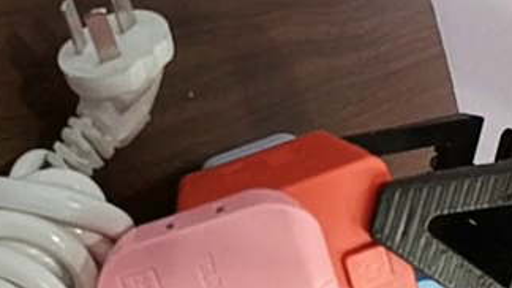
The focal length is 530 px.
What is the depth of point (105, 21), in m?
0.14
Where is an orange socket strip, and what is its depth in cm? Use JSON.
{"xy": [324, 171], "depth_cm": 13.4}
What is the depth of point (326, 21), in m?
0.32
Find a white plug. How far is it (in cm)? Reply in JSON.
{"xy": [112, 60], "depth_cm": 14.7}
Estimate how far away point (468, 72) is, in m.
0.54
